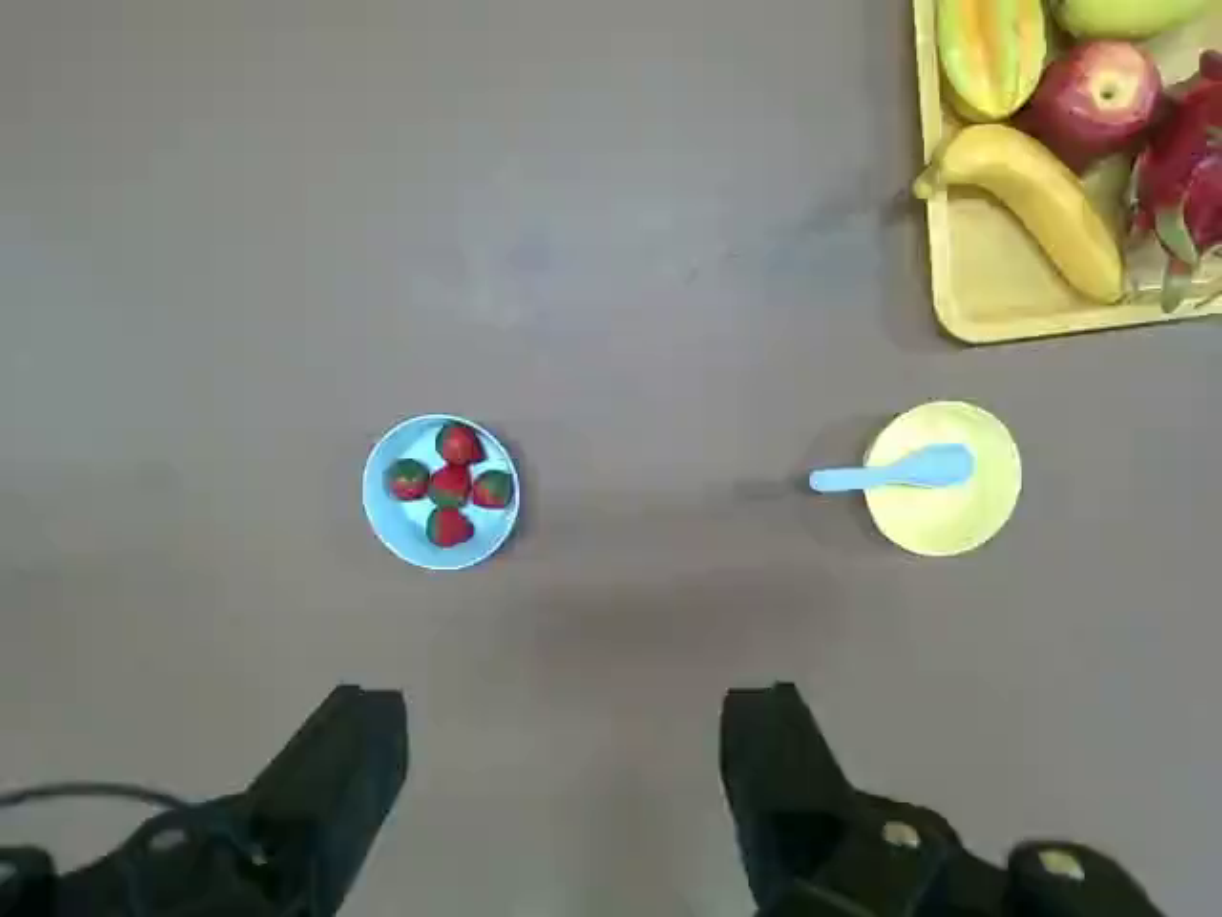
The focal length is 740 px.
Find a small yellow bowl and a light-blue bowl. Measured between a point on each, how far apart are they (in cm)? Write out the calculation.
Small yellow bowl: at (965, 518), depth ≈ 57.9 cm
Light-blue bowl: at (377, 501), depth ≈ 57.0 cm
Difference across the image ≈ 45.9 cm
Depth difference = 57.9 - 57.0 = 0.9 cm
Total distance = sqrt(difference across the image^2 + depth difference^2) = sqrt(45.9^2 + 0.9^2) = 45.9 cm
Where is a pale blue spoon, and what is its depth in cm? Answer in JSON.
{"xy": [888, 472], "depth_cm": 55.9}
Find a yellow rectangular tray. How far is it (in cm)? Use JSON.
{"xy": [949, 268], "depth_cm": 55.2}
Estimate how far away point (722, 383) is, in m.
0.595
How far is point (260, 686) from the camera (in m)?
0.635
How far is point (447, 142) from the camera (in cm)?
56.9
